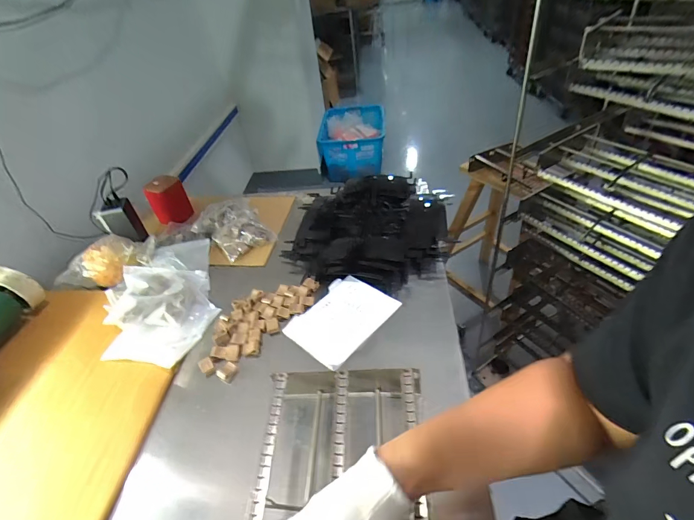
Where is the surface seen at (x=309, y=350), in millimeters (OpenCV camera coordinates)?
(-64, 155, 626)

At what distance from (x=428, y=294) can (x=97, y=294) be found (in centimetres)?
68.1

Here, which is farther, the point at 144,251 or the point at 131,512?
the point at 144,251

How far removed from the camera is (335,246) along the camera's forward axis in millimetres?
765

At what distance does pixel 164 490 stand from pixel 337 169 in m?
2.54

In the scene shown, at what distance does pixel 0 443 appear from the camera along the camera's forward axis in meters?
0.55

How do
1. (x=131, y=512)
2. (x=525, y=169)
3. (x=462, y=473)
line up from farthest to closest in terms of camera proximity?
(x=525, y=169)
(x=131, y=512)
(x=462, y=473)

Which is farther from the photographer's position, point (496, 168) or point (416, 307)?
point (496, 168)

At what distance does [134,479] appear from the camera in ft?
1.62

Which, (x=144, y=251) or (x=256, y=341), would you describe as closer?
(x=256, y=341)

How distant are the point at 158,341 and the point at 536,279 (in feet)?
3.48

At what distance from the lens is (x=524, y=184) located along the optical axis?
3.941 ft

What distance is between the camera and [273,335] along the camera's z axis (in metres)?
0.65

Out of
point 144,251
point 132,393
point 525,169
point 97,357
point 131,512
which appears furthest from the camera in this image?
point 525,169

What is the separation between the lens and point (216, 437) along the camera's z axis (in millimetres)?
520

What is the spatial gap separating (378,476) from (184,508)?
0.31m

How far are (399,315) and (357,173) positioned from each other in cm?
218.5

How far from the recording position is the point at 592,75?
2.525 feet

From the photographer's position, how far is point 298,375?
0.52 metres

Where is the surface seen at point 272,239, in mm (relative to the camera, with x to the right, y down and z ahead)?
(-172, -48, 850)

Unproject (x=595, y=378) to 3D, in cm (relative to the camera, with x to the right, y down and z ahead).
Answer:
(22.3, 10.6, 32.9)

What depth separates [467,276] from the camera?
203.4cm

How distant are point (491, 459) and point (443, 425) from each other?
0.05 meters
